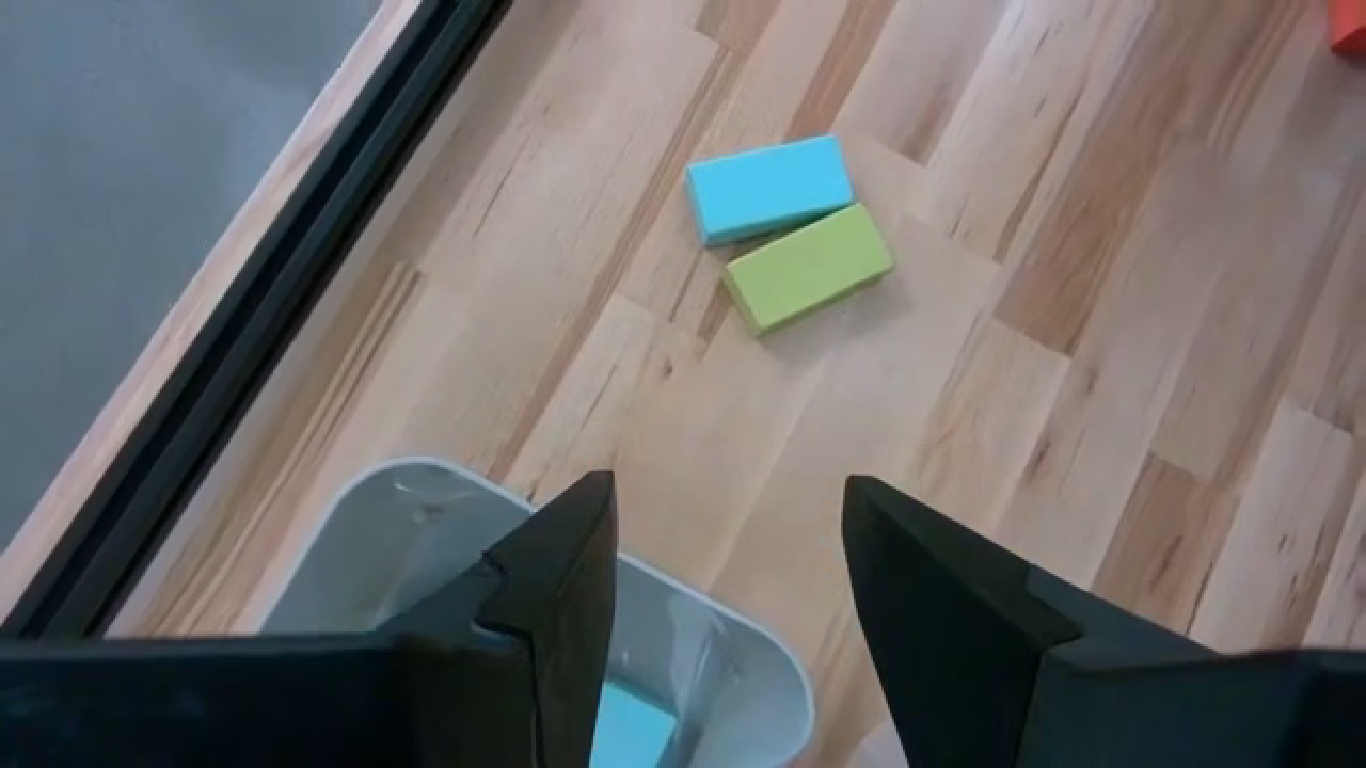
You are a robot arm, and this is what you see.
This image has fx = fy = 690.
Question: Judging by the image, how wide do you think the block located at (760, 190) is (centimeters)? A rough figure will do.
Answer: I'd estimate 3 cm.

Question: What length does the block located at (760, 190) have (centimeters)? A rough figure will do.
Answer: Around 6 cm, longest side.

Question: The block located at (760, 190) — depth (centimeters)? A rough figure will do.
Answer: 27 cm from the camera.

